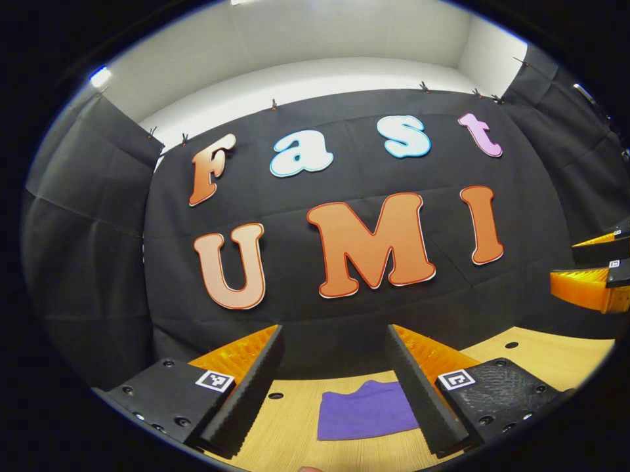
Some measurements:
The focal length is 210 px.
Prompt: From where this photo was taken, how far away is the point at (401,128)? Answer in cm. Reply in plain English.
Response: The distance between the lens and the point at (401,128) is 63.9 centimeters.

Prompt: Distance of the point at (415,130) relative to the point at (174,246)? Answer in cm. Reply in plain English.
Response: Going straight from the point at (174,246) to the point at (415,130) covers 106.5 centimeters.

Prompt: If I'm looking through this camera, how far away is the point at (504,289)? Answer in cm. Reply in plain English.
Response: The point at (504,289) sits 47.9 centimeters from the camera.

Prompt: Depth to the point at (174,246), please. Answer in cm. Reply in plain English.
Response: Relative to the camera, the point at (174,246) sits at a depth of 70.9 centimeters.

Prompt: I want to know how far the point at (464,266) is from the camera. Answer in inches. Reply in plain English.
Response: Along the camera's viewing axis, the point at (464,266) is 20.8 inches out.

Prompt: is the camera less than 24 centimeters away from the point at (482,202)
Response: No

